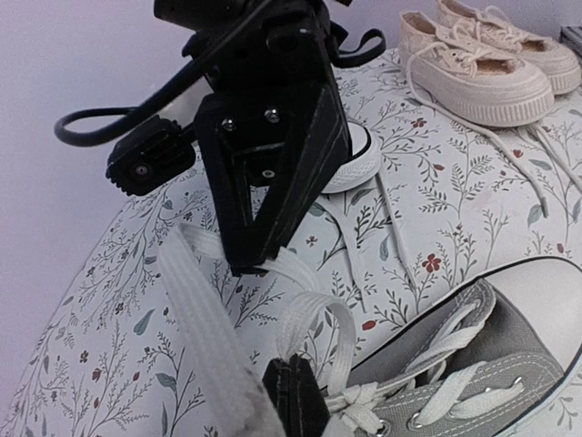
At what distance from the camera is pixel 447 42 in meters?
0.29

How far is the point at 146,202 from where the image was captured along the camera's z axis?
443 millimetres

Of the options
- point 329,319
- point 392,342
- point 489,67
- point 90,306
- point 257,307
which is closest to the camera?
point 392,342

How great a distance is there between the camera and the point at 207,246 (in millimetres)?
119

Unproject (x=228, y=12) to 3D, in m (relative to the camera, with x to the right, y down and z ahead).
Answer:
(-0.026, -0.087, 0.113)

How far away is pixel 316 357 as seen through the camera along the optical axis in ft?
0.62

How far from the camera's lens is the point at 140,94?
496 millimetres

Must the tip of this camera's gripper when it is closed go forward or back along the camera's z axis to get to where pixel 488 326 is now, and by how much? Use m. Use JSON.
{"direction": "forward", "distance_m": 0.021}

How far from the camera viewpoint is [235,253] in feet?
0.37

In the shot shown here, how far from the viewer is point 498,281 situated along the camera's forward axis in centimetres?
13.1

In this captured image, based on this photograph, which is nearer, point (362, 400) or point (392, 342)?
point (362, 400)

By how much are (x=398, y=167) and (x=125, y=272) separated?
1.089 feet

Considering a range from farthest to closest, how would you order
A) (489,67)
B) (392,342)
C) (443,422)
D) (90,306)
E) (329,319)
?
(90,306)
(489,67)
(329,319)
(392,342)
(443,422)

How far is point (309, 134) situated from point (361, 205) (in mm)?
160

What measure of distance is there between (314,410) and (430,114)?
1.101ft

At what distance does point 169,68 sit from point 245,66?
0.53m

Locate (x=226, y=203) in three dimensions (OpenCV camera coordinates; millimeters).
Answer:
(-24, -4, 122)

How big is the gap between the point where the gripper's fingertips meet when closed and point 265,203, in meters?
0.06

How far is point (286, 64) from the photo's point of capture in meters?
0.12

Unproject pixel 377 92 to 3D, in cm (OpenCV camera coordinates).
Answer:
(12.2, -16.6, 39.0)

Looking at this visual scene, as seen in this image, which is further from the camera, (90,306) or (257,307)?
(90,306)

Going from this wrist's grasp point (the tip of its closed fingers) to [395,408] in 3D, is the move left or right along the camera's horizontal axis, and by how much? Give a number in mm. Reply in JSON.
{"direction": "right", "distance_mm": 41}

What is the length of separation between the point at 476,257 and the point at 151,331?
283 mm

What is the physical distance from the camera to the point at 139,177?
0.18 metres

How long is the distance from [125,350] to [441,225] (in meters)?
0.30

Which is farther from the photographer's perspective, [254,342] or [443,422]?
[254,342]

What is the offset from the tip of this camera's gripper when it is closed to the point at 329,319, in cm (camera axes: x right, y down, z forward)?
(2.8, 2.1, 11.2)
